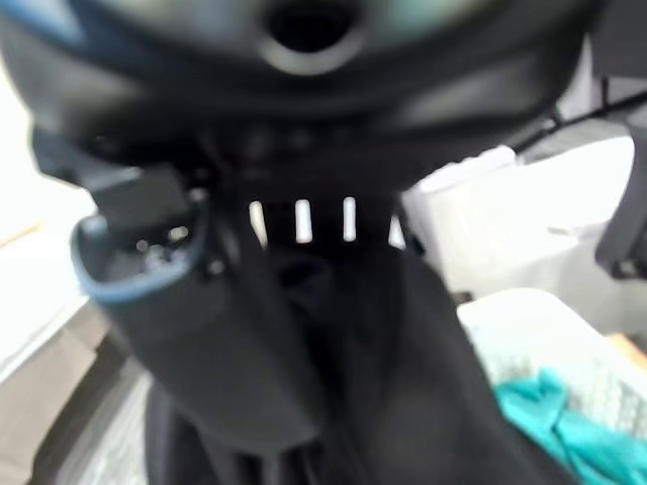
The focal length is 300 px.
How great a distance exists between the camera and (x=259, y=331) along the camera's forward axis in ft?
0.22

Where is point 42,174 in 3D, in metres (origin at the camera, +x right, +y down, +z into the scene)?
(-0.058, -0.016, 0.064)

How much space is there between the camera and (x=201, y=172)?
61 mm

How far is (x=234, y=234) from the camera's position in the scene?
6.6 centimetres

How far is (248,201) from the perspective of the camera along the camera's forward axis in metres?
0.07

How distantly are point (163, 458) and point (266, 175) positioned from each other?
8.8 centimetres

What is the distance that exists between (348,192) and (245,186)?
0.03 metres

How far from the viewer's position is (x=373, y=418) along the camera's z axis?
8.8cm

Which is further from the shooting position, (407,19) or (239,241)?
(239,241)

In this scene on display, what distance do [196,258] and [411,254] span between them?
0.279 feet

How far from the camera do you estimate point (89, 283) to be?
0.06 m

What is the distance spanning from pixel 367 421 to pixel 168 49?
9.6 cm

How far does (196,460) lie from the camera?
0.298 ft

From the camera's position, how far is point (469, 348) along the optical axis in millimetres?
102

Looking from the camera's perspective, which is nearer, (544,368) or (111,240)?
(111,240)

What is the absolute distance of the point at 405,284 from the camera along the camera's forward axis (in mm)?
109

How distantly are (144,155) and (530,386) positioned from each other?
0.41 m

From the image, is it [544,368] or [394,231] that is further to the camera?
[544,368]

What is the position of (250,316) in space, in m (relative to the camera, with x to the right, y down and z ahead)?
(-0.016, 0.014, 0.066)

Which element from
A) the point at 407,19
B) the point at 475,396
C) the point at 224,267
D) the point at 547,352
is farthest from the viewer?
the point at 547,352

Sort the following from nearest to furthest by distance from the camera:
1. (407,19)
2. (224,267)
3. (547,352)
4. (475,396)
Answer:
(407,19) < (224,267) < (475,396) < (547,352)

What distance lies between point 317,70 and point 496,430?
4.22 inches

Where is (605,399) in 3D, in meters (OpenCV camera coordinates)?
(0.256, 0.133, 0.274)
